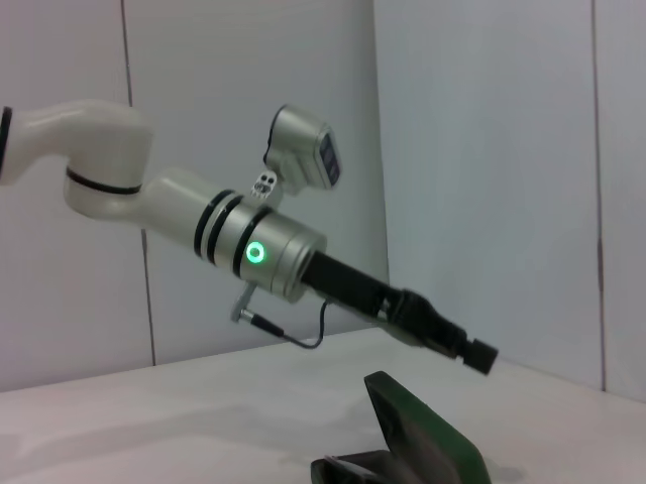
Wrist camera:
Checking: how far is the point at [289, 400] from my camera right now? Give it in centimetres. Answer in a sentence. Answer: Looking through the camera, the point at [289, 400] is about 68.9 centimetres away.
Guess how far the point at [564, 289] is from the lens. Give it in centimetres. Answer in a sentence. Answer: The distance between the lens and the point at [564, 289] is 67.5 centimetres.
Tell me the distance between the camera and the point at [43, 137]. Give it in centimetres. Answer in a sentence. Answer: The point at [43, 137] sits 43.3 centimetres from the camera.
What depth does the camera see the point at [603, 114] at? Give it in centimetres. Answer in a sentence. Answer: The depth of the point at [603, 114] is 60.6 centimetres.
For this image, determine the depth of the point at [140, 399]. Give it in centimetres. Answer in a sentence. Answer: Judging by eye, the point at [140, 399] is 71.4 centimetres from the camera.
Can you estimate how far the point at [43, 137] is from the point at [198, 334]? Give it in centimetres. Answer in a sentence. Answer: The actual distance between the point at [198, 334] and the point at [43, 137] is close to 50.5 centimetres.
